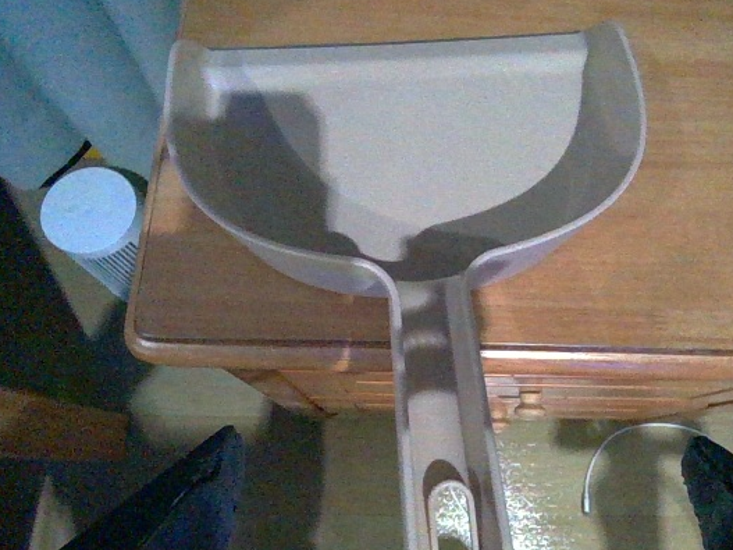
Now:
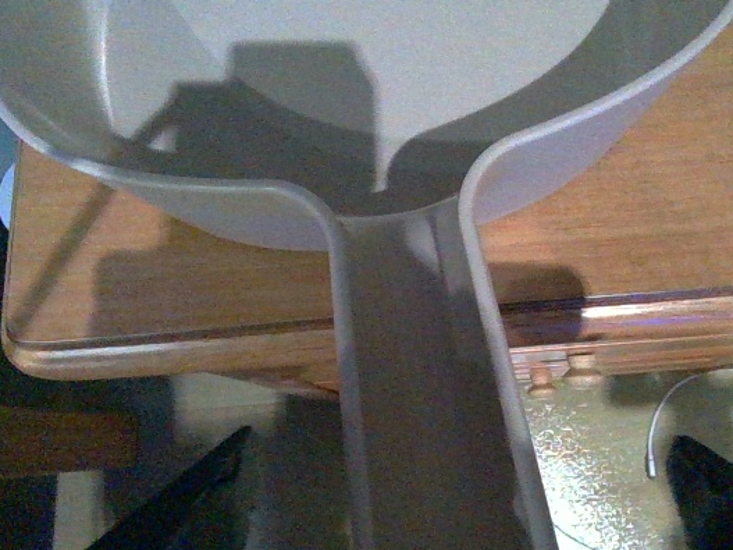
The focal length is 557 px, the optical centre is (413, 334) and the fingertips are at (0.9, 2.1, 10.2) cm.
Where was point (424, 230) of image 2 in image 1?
[439, 295]
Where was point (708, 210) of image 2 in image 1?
[613, 296]
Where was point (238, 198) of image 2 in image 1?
[328, 263]
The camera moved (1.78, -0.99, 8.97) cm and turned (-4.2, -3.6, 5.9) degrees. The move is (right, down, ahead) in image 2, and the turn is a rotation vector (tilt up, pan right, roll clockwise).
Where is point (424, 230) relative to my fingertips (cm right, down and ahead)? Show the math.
In image 1: (439, 295)
Lens distortion: small
Corrected for the turn = (439, 295) rotated by (4.2, 3.6, -5.9) degrees = (468, 249)
Parallax in x = 468 - 424 = 44 px
Pixels from centre = 468 - 413 = 55 px
Depth = (focal length · move right - pixels from centre · move ahead) / parallax = (557 · 1.78 - 55 · 8.97) / 44 = (991.46 - 493.35) / 44 = 498.11 / 44 = 11.3 cm
Right of the camera = (x - centre x) · depth / focal length = (424 - 413) · 11.3 / 557 = 0.2 cm
Down from the camera = (y - centre y) · depth / focal length = (230 - 334) · 11.3 / 557 = -2.1 cm
Offset = (right, down, depth) - fingertips = (0.2, -2.1, 11.3) - (0.9, 2.1, 10.2) = (-0.7, -4.2, 1.1) cm
Is that point where the fingertips would close? no
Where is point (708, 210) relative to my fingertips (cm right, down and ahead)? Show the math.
In image 1: (613, 296)
Lens distortion: small
Corrected for the turn = (613, 296) rotated by (4.2, 3.6, -5.9) degrees = (648, 230)
Parallax in x = 648 - 708 = -60 px
Pixels from centre = 648 - 413 = 235 px
Depth = (focal length · move right - pixels from centre · move ahead) / parallax = (557 · 1.78 - 235 · 8.97) / (-60) = (991.46 - 2107.95) / (-60) = -1116.49 / (-60) = 18.6 cm
Right of the camera = (x - centre x) · depth / focal length = (708 - 413) · 18.6 / 557 = 9.9 cm
Down from the camera = (y - centre y) · depth / focal length = (210 - 334) · 18.6 / 557 = -4.1 cm
Offset = (right, down, depth) - fingertips = (9.9, -4.1, 18.6) - (0.9, 2.1, 10.2) = (9.0, -6.2, 8.4) cm
Is that point where the fingertips would close? no
